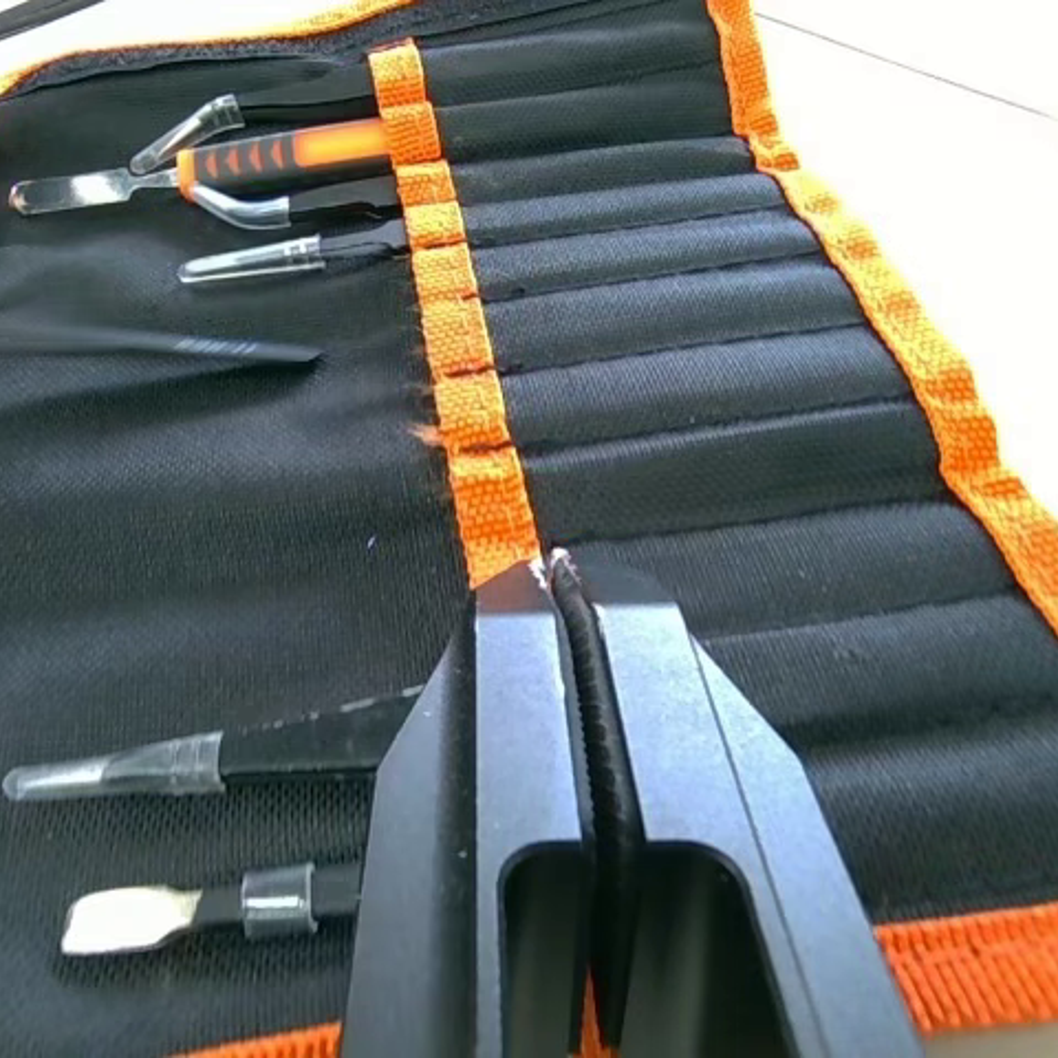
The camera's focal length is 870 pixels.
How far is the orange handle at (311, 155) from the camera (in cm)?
17.5
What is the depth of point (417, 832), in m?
0.061
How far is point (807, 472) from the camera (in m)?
0.123
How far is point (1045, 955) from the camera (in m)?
0.084
